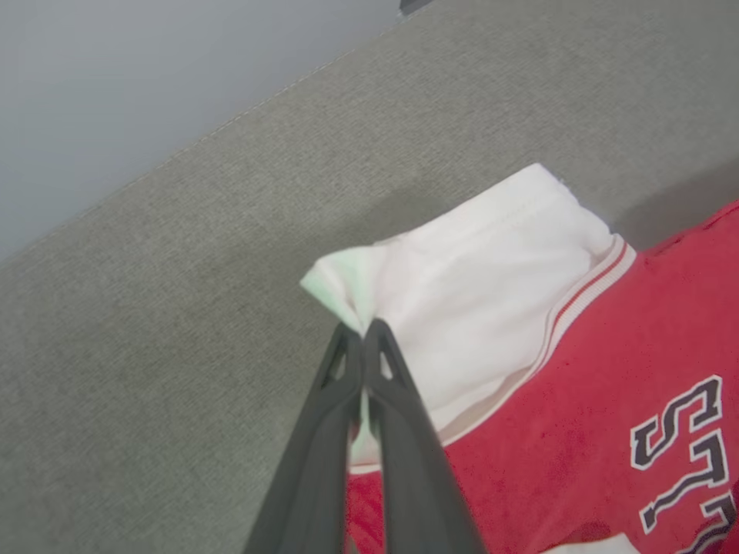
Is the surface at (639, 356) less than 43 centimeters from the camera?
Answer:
yes
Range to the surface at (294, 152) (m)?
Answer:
0.230
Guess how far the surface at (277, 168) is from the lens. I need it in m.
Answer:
0.225
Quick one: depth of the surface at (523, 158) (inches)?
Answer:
9.7
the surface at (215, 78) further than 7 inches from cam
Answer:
yes
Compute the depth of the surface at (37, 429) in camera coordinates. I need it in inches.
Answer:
6.7
